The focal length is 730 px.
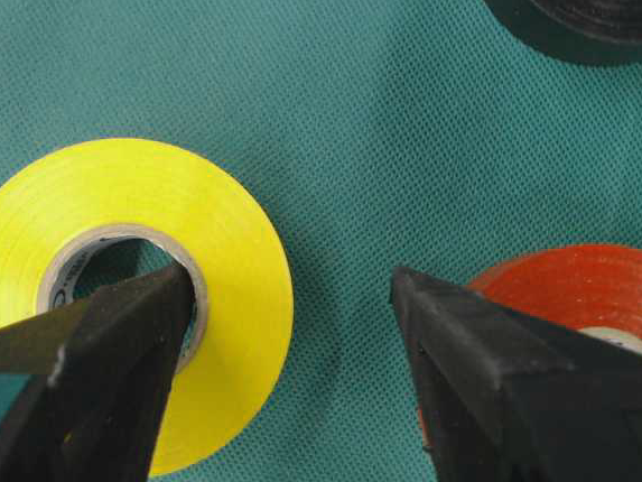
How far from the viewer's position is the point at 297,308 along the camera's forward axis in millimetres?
179

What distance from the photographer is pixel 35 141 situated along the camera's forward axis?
17.5cm

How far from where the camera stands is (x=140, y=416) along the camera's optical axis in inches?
4.85

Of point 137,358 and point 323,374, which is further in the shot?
point 323,374

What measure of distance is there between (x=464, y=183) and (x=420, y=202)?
0.040ft

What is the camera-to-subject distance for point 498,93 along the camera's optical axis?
0.186 meters

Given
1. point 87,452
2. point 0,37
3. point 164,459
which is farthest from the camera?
point 0,37

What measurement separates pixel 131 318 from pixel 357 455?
85 mm

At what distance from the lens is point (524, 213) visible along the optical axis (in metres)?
0.184

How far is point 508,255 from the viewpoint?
18.4 centimetres

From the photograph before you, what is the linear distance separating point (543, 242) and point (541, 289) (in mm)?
23

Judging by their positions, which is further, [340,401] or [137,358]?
[340,401]

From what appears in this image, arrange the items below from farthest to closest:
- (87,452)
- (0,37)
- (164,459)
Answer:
1. (0,37)
2. (164,459)
3. (87,452)

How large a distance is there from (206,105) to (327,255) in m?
0.047

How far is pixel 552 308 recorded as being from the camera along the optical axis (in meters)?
0.165

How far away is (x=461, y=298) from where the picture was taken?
4.94 inches

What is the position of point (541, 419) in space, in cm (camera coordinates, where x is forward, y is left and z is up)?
(8.5, -2.6, -2.1)

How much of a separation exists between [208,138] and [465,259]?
70mm

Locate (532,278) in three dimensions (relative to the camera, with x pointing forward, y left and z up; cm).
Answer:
(16.5, -4.8, -0.8)

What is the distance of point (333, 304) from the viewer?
0.589ft

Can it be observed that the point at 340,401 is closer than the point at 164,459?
No

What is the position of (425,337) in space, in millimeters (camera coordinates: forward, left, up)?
(134, -19, -18)

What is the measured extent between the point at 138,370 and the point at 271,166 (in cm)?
6.9
